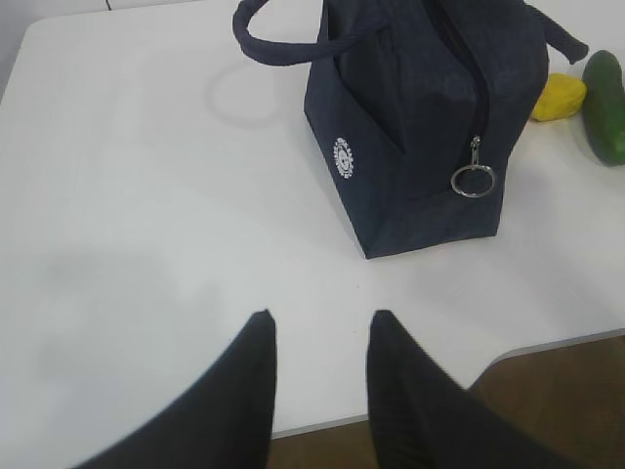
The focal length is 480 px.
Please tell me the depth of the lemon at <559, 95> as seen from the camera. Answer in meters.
0.497 meters

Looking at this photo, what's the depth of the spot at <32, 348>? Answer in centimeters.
36.5 centimeters

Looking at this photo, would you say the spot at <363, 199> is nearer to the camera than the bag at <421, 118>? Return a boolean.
False

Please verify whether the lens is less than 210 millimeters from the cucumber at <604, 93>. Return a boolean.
False

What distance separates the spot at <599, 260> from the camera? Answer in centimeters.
40.7 centimeters

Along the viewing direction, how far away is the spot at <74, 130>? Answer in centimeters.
51.5 centimeters

